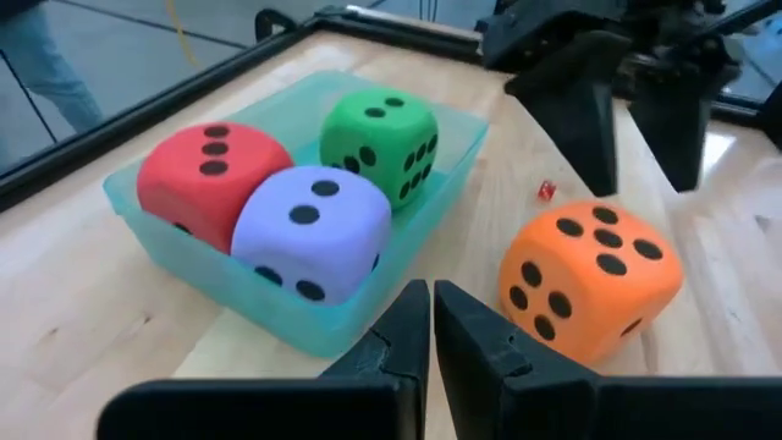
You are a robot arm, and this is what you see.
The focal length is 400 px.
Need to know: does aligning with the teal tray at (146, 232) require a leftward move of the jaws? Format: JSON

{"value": true}

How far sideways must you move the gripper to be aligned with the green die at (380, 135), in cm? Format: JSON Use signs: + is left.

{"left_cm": 2.1}

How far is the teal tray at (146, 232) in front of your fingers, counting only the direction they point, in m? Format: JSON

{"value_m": 0.139}

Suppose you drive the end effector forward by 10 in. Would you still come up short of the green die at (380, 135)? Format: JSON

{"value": false}

